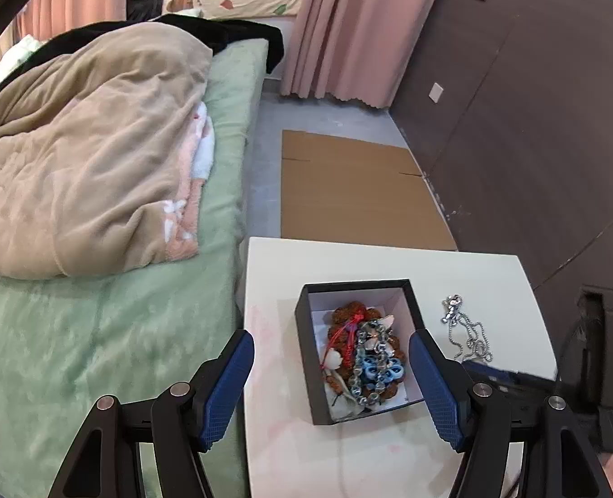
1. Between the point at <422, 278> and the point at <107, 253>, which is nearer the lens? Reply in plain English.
Looks like the point at <107, 253>.
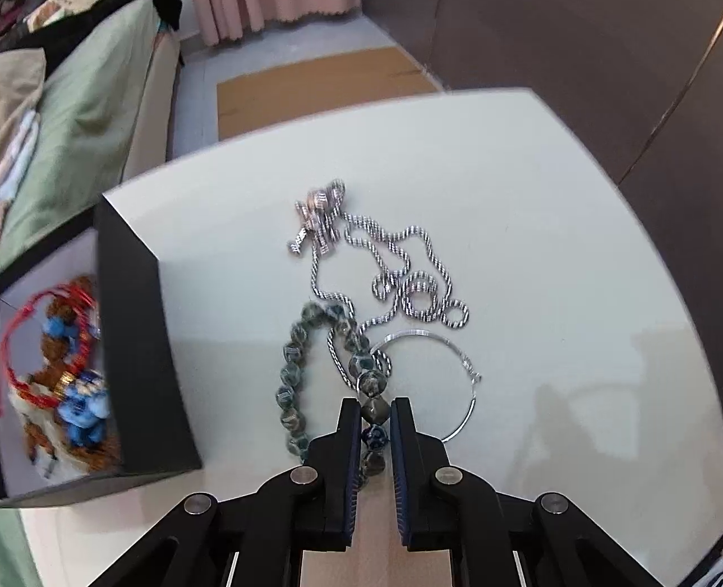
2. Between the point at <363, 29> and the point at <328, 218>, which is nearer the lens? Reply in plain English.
Looks like the point at <328, 218>.
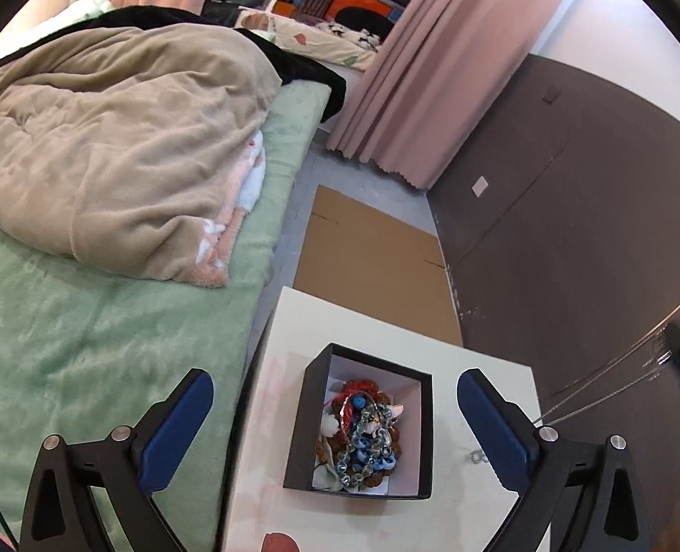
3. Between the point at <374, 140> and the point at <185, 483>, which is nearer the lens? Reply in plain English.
Looks like the point at <185, 483>.
